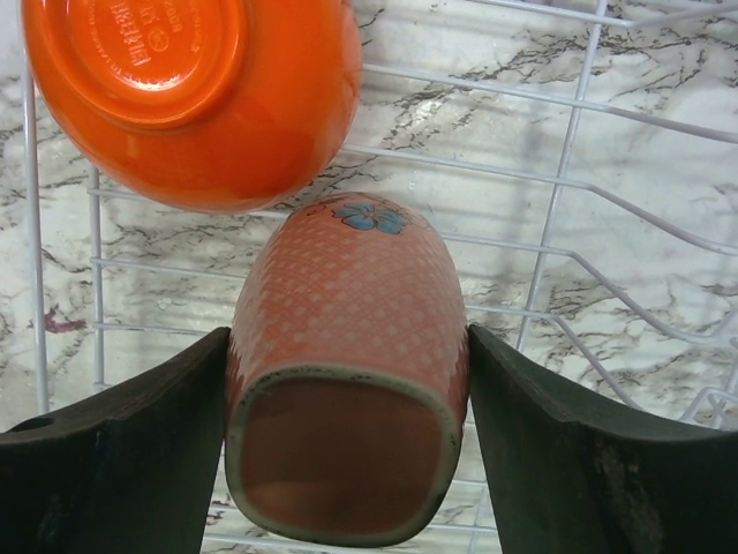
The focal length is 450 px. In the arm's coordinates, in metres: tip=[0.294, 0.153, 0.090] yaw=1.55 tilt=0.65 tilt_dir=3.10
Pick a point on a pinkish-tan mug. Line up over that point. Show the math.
Pinkish-tan mug: pixel (349, 364)
Spot straight below the gripper: (353, 339)
Offset right in the picture: about 0.001 m
Offset up in the picture: about 0.013 m, ignoring height (the point only appears below the landing spot because of the viewpoint)
Picture right, in the arm's axes = (cos(yaw), sin(yaw)) = (cos(1.55), sin(1.55)) = (0.021, 1.000)
Picture up, in the arm's axes = (-sin(yaw), cos(yaw)) = (-1.000, 0.021)
Move = offset right * picture right + offset up * picture up = 0.001 * (0.021, 1.000) + 0.013 * (-1.000, 0.021) = (-0.013, 0.001) m
New position = tip + move = (0.294, 0.153) + (-0.013, 0.001) = (0.281, 0.154) m
Length of the move = sqrt((-0.013)^2 + 0.001^2) = 0.013 m
Lined up already (within 0.02 m)? 0.013 < 0.02, so yes
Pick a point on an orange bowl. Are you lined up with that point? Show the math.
Orange bowl: pixel (213, 106)
Spot straight below the gripper: (353, 339)
Offset right in the picture: about -0.036 m
Offset up in the picture: about 0.071 m
Picture right, in the arm's axes = (cos(yaw), sin(yaw)) = (cos(1.55), sin(1.55)) = (0.021, 1.000)
Picture up, in the arm's axes = (-sin(yaw), cos(yaw)) = (-1.000, 0.021)
Move = offset right * picture right + offset up * picture up = -0.036 * (0.021, 1.000) + 0.071 * (-1.000, 0.021) = (-0.072, -0.035) m
New position = tip + move = (0.294, 0.153) + (-0.072, -0.035) = (0.222, 0.118) m
Length of the move = sqrt((-0.072)^2 + (-0.035)^2) = 0.080 m
Lined up (within 0.02 m)? 0.080 >= 0.02, so no
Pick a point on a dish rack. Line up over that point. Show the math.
Dish rack: pixel (496, 305)
Spot straight below the gripper: (353, 339)
Offset right in the picture: about 0.070 m
Offset up in the picture: about -0.012 m, ignoring height (the point only appears above the landing spot because of the viewpoint)
Picture right, in the arm's axes = (cos(yaw), sin(yaw)) = (cos(1.55), sin(1.55)) = (0.021, 1.000)
Picture up, in the arm's axes = (-sin(yaw), cos(yaw)) = (-1.000, 0.021)
Move = offset right * picture right + offset up * picture up = 0.070 * (0.021, 1.000) + (-0.012) * (-1.000, 0.021) = (0.013, 0.070) m
New position = tip + move = (0.294, 0.153) + (0.013, 0.070) = (0.307, 0.223) m
Length of the move = sqrt(0.013^2 + 0.070^2) = 0.071 m
Lined up already (within 0.02 m)? 0.071 >= 0.02, so no
